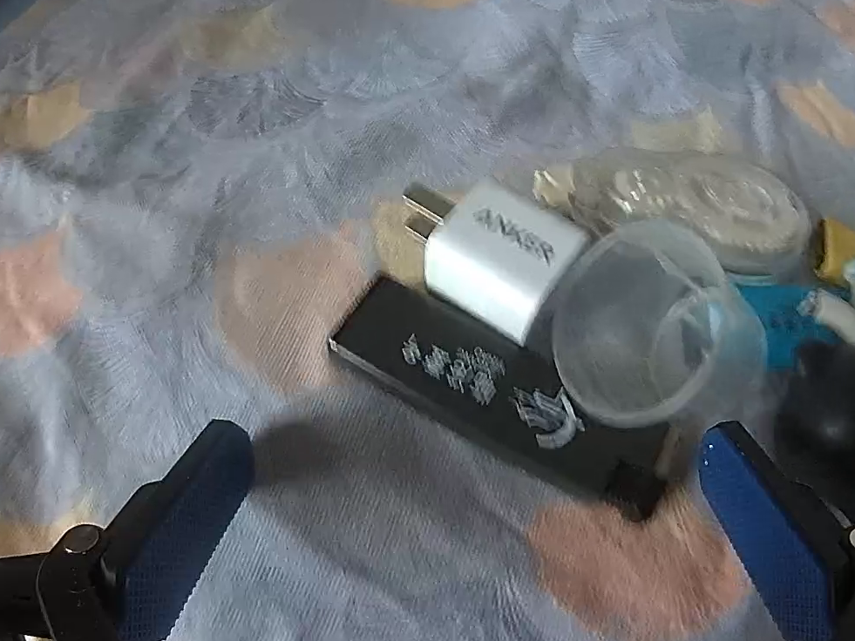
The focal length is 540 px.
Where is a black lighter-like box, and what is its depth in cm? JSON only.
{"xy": [500, 394], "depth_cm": 11.2}
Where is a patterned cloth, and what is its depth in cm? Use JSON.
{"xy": [122, 245], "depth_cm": 13.5}
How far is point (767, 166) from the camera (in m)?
0.175
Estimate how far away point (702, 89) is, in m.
0.191
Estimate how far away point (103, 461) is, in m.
0.103
